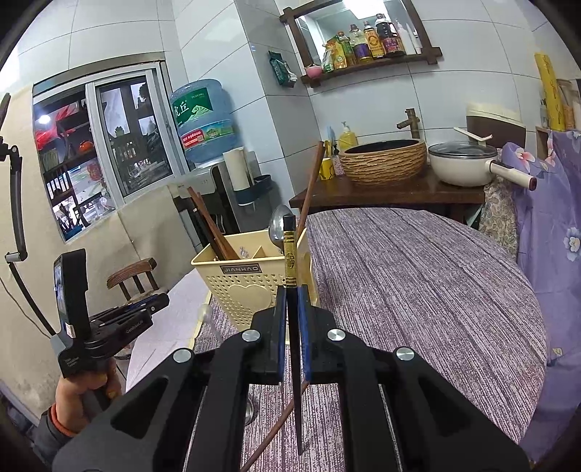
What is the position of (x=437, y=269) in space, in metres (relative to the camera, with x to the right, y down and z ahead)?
(0.259, 0.062, 0.331)

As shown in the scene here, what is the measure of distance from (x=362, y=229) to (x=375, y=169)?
0.32 m

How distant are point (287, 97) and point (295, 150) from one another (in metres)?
0.28

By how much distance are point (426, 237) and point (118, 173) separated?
1.22 m

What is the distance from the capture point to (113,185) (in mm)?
767

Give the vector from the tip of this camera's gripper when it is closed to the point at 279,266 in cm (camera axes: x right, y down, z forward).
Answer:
(-1.2, -0.5, 9.4)

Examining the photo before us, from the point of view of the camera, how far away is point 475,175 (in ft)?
1.67

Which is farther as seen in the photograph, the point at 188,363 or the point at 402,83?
the point at 402,83

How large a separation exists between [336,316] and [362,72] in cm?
115.4

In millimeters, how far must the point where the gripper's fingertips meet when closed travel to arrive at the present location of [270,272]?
104

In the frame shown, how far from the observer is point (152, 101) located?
86.2 cm

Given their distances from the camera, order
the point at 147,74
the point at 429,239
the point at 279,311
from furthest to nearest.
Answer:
the point at 147,74, the point at 429,239, the point at 279,311

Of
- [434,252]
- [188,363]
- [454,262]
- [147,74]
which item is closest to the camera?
[188,363]

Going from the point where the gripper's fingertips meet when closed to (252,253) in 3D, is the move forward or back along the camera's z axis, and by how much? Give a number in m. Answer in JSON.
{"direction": "forward", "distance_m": 0.181}

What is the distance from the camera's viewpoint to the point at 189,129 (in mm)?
823

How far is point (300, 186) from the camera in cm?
105.2

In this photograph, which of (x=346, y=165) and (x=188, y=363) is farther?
(x=346, y=165)

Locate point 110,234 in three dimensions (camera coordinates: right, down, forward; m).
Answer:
(-0.796, -0.003, 0.751)

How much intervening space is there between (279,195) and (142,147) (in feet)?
2.58

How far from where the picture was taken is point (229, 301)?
280 mm

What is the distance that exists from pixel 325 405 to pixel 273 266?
17.3 centimetres

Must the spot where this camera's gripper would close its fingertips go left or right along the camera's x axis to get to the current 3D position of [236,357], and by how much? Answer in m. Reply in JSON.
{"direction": "left", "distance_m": 0.020}

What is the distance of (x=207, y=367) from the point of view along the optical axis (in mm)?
68

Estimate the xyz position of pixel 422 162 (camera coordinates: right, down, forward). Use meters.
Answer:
(0.503, -0.275, 0.714)

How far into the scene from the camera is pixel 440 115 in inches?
31.16

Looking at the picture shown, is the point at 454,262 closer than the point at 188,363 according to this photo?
No

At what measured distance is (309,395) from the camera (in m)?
0.21
